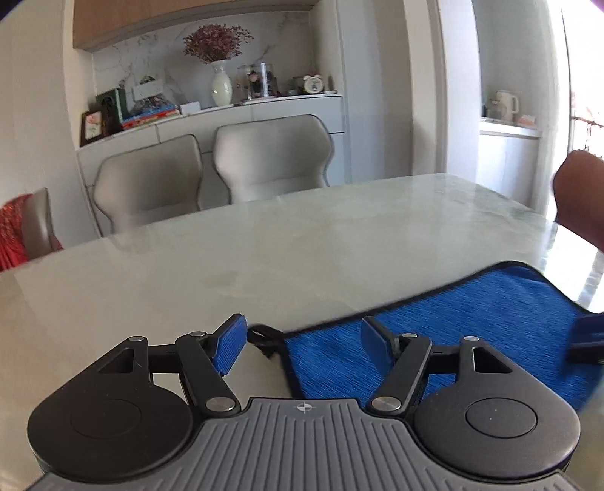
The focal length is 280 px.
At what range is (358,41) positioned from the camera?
1018 mm

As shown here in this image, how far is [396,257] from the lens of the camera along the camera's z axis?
31.6 centimetres

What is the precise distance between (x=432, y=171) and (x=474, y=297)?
1.217m

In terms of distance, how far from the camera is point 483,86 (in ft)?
5.089

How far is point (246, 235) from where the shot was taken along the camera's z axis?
0.401m

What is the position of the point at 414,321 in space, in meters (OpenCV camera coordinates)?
(0.091, 0.054, 0.216)

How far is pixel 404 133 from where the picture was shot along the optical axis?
4.277 ft

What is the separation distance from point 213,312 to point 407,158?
1.404 meters

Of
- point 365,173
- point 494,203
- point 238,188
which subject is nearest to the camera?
point 494,203

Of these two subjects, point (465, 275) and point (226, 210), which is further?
point (226, 210)

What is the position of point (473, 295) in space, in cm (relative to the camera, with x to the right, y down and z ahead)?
(16.1, 3.7, 23.1)

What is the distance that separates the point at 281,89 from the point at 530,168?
1828 mm

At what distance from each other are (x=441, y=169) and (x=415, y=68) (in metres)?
0.539

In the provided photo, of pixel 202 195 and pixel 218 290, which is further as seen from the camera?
pixel 202 195

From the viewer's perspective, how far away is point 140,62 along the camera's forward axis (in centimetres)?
105.8

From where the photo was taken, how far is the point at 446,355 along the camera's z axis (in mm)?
78

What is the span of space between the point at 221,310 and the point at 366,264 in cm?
16.3

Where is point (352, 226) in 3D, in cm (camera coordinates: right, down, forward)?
(6.9, -4.2, 39.5)

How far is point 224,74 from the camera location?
1.100 meters

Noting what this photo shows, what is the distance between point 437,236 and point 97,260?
0.525 meters

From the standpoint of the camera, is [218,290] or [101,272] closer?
[218,290]

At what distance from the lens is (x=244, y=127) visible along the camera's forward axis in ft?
3.245

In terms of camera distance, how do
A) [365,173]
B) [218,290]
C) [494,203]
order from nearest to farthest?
[218,290], [494,203], [365,173]
